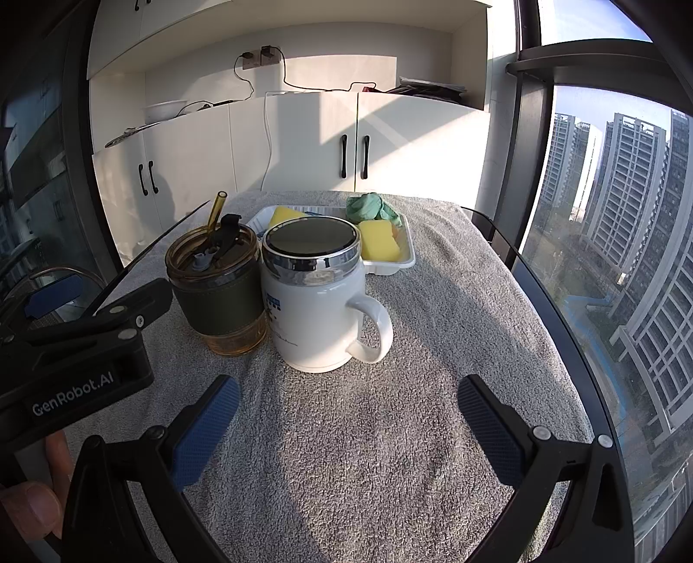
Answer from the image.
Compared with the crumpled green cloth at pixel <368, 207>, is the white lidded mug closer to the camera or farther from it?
Closer
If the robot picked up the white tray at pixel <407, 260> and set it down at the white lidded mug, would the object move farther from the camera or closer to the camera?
Closer
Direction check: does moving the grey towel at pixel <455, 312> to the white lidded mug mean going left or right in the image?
Left
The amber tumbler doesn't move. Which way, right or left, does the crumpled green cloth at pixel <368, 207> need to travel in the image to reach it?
Left
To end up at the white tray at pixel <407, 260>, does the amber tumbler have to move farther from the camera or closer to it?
Farther
